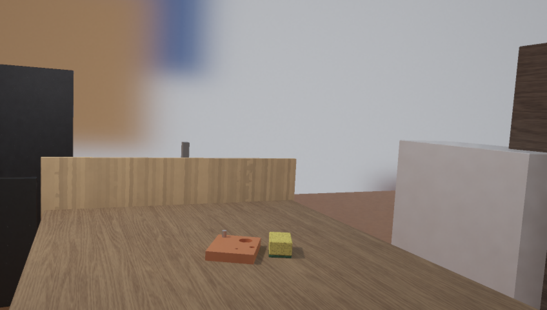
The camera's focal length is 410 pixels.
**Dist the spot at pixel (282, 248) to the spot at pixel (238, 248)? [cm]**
Approx. 10.6 cm

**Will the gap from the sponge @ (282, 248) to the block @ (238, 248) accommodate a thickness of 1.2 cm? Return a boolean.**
True

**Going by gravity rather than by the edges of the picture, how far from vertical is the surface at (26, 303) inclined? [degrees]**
Approx. 90 deg

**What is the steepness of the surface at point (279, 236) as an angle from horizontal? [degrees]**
Approx. 0 deg

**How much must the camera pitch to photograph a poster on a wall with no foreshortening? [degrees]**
Approx. 5 deg

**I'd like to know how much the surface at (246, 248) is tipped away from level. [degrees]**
Approx. 0 deg

